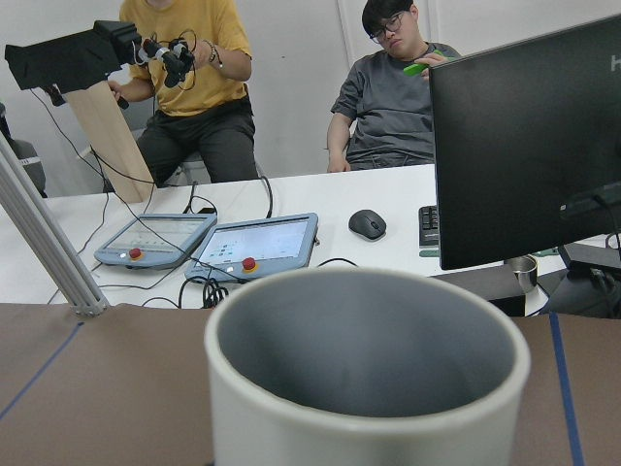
(1) Camera distance of the point at <356, 23>? No need to be exact. Spell it out.
Solution: eighty-nine inches
(2) The point at <312, 401> and the point at <32, 66>: which is further from the camera?
Solution: the point at <32, 66>
(3) At what distance from the camera does the point at <7, 211> appear? No need to be exact. Spell it out.
Solution: twenty-nine inches
(4) From this vantage point, how far off is the point at <587, 316>? No need to be exact. Spell it out.
Solution: twenty-six inches
(5) Check whether the point at <208, 426> lies at a greater depth than the point at <210, 105>. Yes or no?
Solution: no
